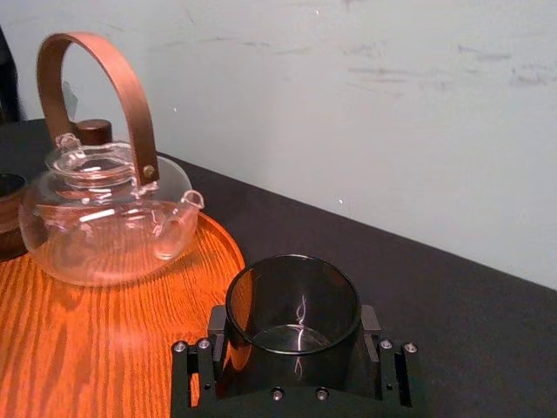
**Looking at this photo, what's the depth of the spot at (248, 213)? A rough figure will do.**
~0.41 meters

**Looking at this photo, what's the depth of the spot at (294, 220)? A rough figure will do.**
~0.40 meters

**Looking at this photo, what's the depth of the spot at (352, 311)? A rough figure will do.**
~0.18 meters

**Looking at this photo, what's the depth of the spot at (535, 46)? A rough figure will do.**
~0.26 meters

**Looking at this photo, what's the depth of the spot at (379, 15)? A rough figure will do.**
~0.31 meters

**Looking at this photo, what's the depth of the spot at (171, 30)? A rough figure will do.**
~0.48 meters

